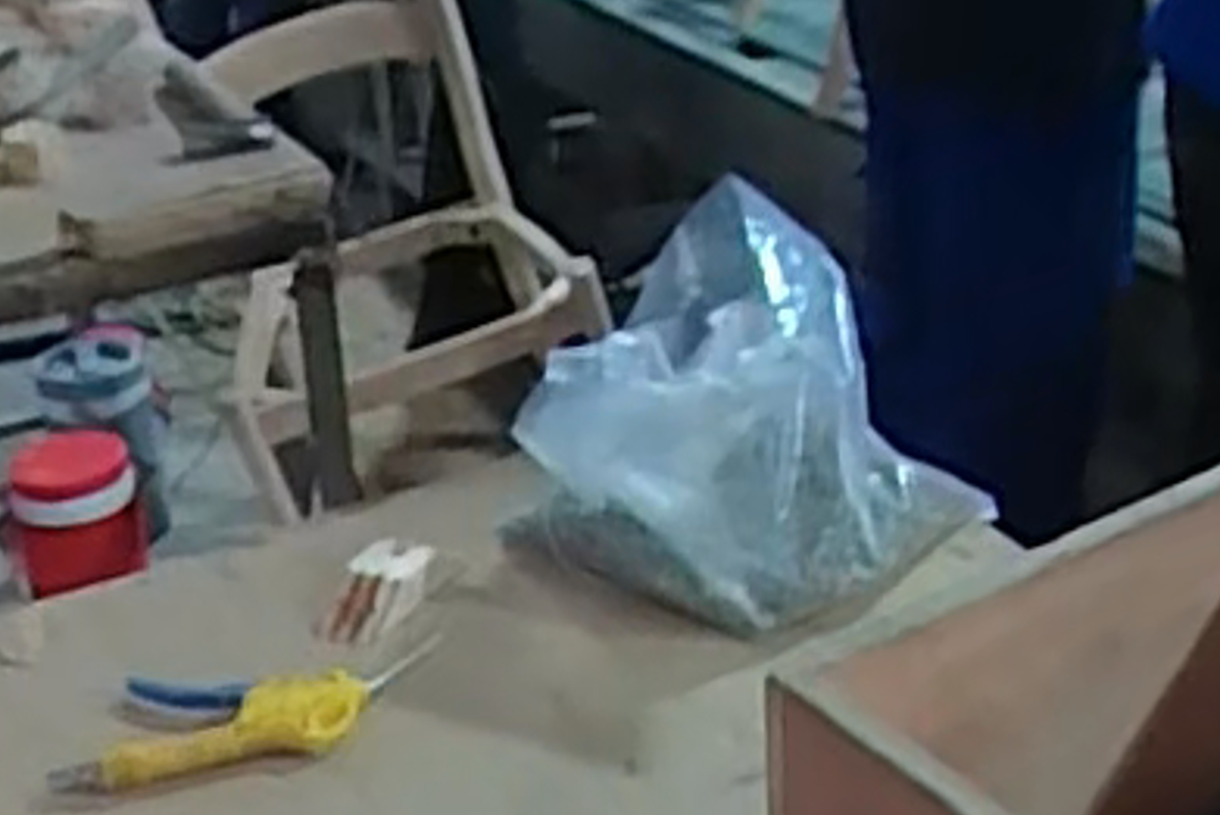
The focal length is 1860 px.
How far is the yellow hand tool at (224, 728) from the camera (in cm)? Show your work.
Edges: (47, 787), (440, 637)
Actual span across the line of sight ≈ 21.2 cm
Apparent span = √((440 − 47)² + (787 − 637)²) = 421 px
Distance = focal length × actual span ÷ apparent span = 1860 × 21.2 ÷ 421 = 93.7 cm
